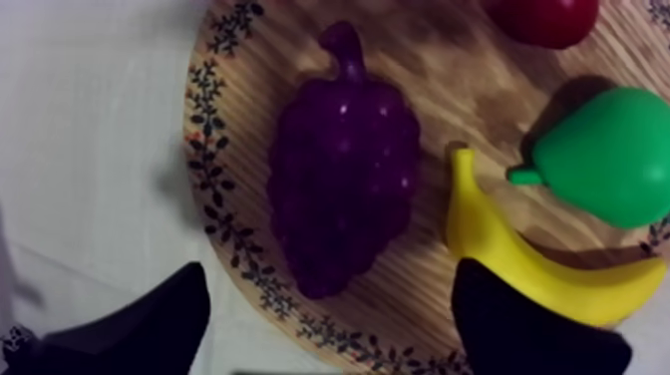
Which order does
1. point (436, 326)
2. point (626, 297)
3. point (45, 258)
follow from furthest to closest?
point (45, 258) > point (436, 326) > point (626, 297)

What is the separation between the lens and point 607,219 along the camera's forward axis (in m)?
0.142

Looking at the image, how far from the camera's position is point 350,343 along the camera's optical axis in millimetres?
209

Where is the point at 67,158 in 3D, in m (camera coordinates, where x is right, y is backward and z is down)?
(-0.188, -0.212, -0.021)

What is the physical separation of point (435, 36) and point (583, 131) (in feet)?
0.260

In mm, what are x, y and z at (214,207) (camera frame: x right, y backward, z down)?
(-69, -196, 10)

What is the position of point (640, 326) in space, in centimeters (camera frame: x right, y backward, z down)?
(20.0, -19.5, 9.3)

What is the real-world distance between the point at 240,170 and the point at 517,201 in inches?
5.55

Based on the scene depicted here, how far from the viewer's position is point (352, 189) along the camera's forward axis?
0.487ft

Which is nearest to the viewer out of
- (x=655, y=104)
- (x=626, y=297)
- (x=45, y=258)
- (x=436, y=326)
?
(x=655, y=104)

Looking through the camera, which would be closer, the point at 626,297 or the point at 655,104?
the point at 655,104

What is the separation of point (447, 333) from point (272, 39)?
0.180 meters

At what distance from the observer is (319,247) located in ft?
0.529

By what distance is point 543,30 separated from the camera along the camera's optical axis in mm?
133

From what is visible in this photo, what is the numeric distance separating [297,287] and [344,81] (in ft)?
0.377

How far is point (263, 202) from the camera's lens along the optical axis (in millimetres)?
194

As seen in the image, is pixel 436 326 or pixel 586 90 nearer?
pixel 586 90

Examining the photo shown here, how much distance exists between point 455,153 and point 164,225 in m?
0.169

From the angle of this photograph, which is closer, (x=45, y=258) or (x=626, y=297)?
(x=626, y=297)

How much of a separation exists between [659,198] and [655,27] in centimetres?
10.0

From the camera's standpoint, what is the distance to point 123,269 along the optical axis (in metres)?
0.228

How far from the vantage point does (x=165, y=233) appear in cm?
21.6

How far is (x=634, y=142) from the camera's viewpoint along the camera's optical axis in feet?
0.396
